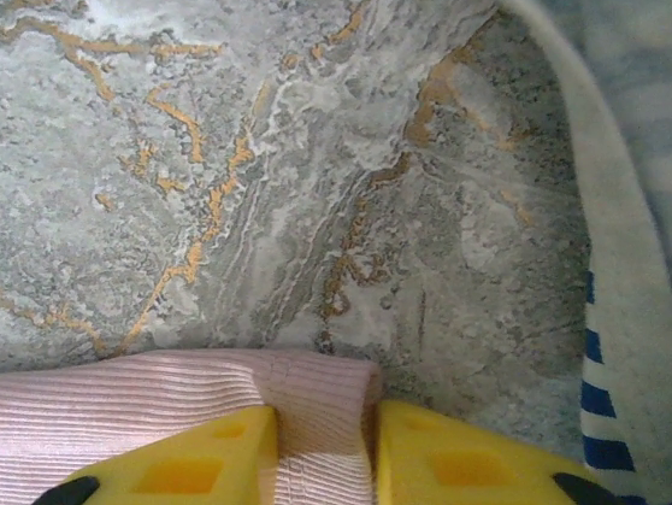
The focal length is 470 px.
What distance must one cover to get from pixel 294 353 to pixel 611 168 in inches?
2.41

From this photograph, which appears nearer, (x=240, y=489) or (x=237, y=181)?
(x=240, y=489)

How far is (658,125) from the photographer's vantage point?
0.202 ft

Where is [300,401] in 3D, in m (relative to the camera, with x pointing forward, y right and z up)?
(0.086, -0.007, -0.027)

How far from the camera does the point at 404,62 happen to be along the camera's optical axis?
0.263 ft

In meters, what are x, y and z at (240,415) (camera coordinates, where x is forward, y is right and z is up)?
(0.084, -0.017, -0.029)

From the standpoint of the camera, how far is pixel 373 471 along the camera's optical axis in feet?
0.29

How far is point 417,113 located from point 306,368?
0.163ft

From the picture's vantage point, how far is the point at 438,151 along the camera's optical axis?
8.3cm

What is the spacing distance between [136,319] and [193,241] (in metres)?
0.02

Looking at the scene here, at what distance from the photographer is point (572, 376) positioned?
90 mm

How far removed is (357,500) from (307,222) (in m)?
0.06

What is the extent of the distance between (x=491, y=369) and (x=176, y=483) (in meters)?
0.06

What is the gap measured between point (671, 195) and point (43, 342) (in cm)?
11.6

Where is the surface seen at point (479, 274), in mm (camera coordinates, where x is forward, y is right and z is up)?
(87, 26, -4)

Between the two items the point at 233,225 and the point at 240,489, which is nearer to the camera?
the point at 240,489

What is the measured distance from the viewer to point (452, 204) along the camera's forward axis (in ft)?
0.28

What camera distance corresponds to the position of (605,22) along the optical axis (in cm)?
6.2

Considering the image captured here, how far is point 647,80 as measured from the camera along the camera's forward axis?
6.1cm

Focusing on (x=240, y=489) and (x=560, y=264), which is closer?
(x=240, y=489)

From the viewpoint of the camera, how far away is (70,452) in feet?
0.32
